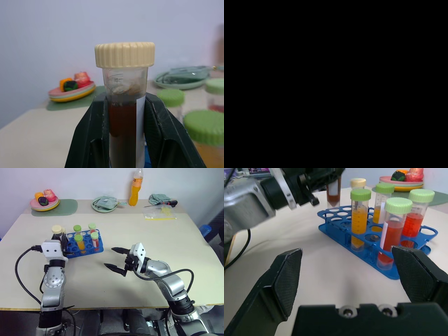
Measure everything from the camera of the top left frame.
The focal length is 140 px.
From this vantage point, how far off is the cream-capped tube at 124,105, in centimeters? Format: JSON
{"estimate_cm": 8}
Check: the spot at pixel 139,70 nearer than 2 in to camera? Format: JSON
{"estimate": false}
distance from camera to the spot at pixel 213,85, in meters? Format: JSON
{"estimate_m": 0.17}
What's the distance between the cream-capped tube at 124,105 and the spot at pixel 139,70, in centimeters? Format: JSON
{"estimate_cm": 2}
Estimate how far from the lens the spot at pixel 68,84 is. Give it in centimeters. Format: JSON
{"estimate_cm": 55}
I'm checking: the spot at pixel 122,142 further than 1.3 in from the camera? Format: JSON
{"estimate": true}
